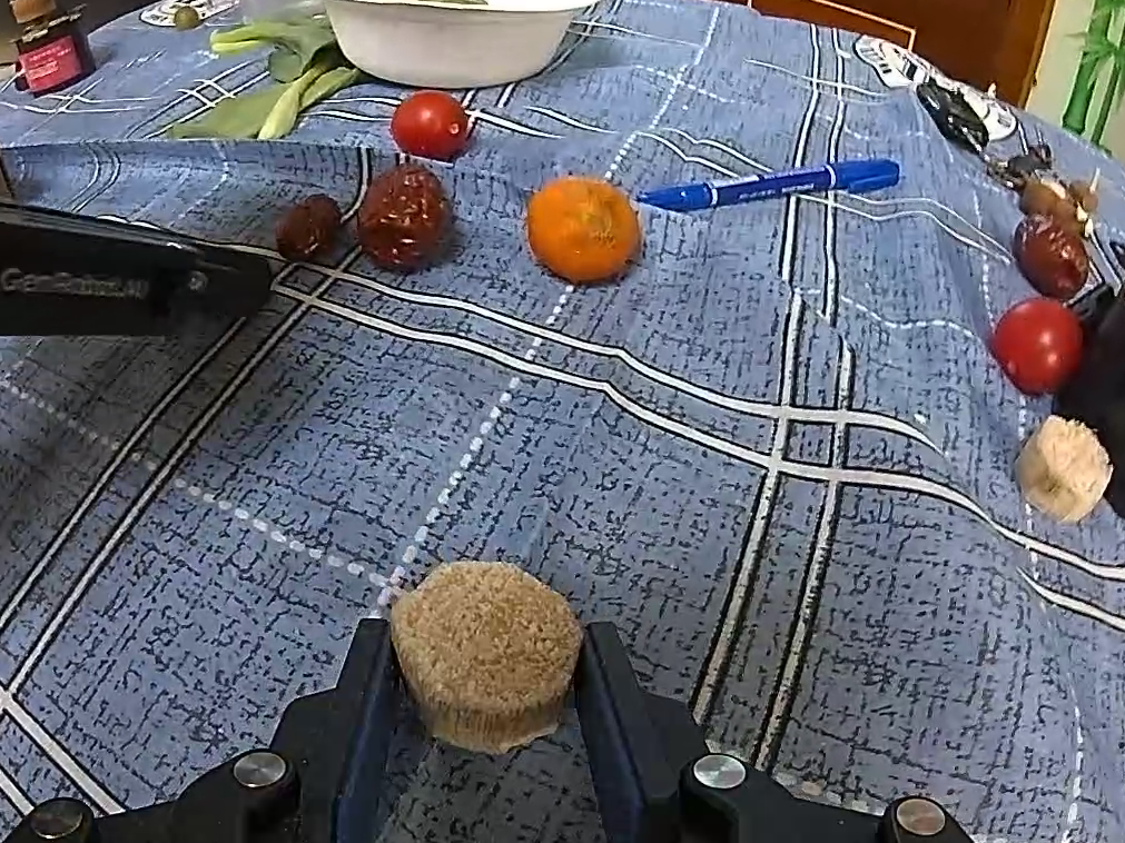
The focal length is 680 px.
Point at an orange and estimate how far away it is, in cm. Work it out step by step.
Position in the image: (579, 218)
Endpoints: (526, 229), (639, 229)
Span in pixels = 639 - 526 = 113 px
True span ~ 3.3 cm
Depth = focal length * true span / span in pixels = 680 * 3.3 / 113 = 19.9 cm
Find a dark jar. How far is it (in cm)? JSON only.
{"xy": [53, 48], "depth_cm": 37.1}
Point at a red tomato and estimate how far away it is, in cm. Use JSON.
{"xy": [431, 122], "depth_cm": 23.9}
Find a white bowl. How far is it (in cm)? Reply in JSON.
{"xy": [400, 38], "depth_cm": 26.2}
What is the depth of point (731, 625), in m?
0.129
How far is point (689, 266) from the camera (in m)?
0.193
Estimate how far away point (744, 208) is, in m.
0.224
